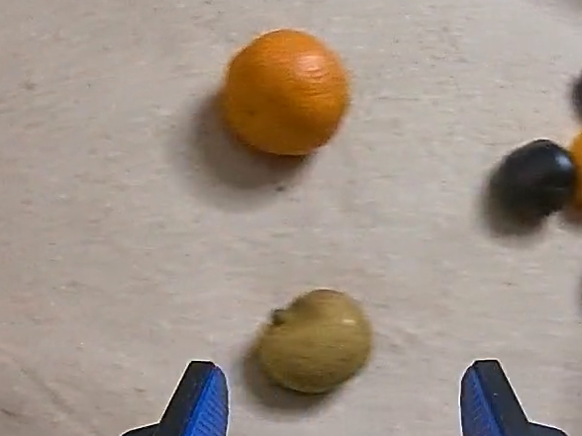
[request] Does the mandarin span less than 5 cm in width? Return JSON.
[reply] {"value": true}
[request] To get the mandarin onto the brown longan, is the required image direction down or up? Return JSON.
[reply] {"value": "down"}
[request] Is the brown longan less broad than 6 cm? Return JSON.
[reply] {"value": true}
